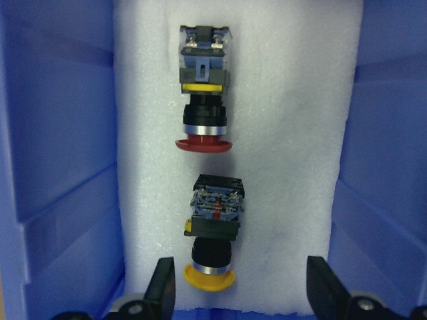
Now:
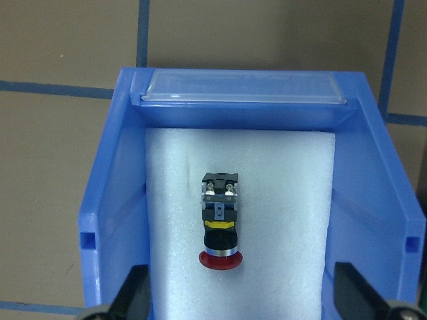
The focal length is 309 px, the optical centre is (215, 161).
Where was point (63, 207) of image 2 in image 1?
hidden
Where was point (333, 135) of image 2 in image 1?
out of view
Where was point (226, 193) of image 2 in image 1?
[213, 45]
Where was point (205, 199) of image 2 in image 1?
[183, 52]
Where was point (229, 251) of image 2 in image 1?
[214, 129]
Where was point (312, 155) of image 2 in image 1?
[332, 17]
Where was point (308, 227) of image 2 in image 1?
[321, 117]
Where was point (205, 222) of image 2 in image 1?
[183, 86]
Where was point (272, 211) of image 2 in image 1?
[275, 93]
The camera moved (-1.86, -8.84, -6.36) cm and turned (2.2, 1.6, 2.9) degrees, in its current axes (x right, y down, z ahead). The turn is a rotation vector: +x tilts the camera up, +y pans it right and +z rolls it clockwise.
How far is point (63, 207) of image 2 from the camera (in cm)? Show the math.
Match in image 1: hidden, so can't triangulate
Depth ≈ 32.0 cm
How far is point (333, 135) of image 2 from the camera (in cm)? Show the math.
Match in image 1: out of view, so can't triangulate
Depth ≈ 27.8 cm
